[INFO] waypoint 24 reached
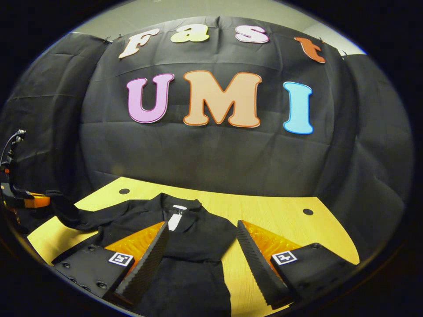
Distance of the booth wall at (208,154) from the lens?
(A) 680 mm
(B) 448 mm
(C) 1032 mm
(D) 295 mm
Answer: A
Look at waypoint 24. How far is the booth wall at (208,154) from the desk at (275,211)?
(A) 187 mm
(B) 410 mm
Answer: B
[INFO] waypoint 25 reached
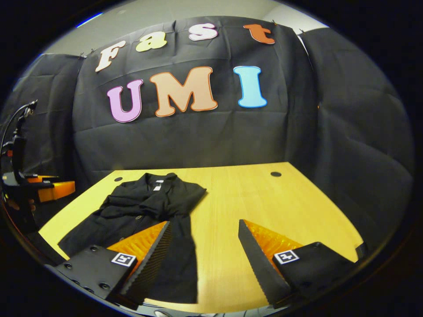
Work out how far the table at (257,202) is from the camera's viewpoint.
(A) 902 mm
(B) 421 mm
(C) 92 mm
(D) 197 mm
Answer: B
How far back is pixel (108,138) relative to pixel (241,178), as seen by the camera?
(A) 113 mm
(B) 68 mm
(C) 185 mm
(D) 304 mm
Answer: C
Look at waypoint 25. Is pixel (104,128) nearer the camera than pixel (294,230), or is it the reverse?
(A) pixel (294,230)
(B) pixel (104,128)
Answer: A
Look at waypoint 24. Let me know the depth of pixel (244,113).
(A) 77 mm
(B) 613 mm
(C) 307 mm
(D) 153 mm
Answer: B
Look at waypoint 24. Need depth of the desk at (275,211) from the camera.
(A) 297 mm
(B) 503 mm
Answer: B
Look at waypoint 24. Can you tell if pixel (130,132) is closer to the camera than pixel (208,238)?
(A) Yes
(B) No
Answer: B
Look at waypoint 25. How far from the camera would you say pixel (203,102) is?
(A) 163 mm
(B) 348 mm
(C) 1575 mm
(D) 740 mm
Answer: D
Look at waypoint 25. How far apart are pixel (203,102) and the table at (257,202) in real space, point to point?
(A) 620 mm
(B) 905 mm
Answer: A
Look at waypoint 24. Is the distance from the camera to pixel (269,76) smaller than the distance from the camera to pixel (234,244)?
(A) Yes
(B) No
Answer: B
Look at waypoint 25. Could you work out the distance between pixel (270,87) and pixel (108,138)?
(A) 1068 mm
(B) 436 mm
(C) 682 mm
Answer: A
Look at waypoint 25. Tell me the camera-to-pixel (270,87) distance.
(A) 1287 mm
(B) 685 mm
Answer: B
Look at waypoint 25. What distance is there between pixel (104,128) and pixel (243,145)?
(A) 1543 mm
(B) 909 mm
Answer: B
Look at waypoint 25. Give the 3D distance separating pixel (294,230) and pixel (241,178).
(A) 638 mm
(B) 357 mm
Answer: B
